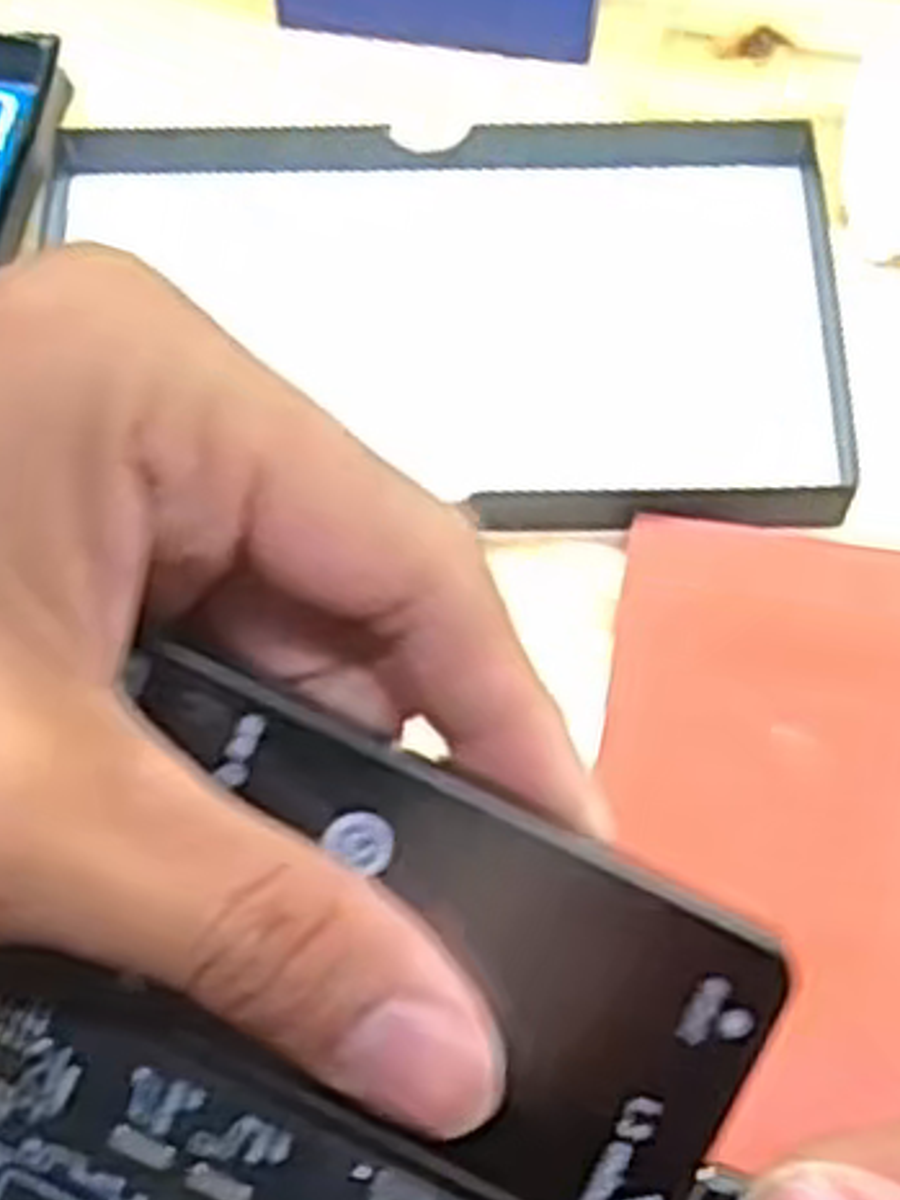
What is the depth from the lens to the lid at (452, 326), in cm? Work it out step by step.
Opposite edges: (54, 238), (830, 228)
True size across the line of sight ≈ 17.3 cm
Size in pixels = √((830 - 54)² + (238 - 228)²) = 776 px
Focal length ≈ 1680 px
Depth = focal length × true size / size in pixels = 1680 × 17.3 / 776 = 37.5 cm
